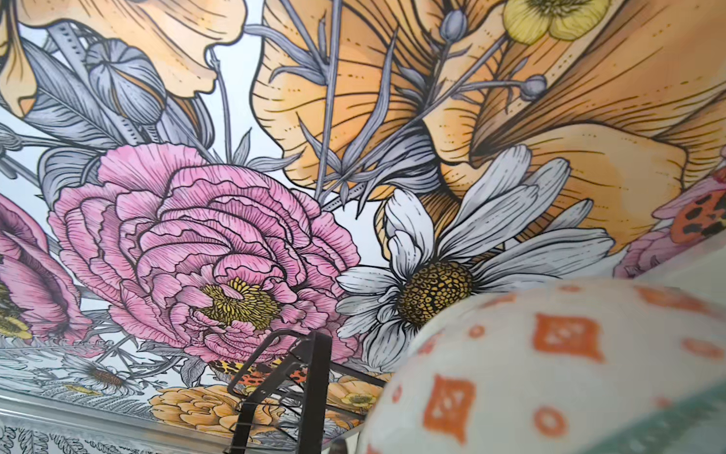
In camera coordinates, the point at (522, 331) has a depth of 5.9cm.
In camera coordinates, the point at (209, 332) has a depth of 41.7cm.
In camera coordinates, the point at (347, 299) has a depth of 36.5cm.
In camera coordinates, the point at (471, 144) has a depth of 24.8cm.
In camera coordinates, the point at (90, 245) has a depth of 32.9cm.
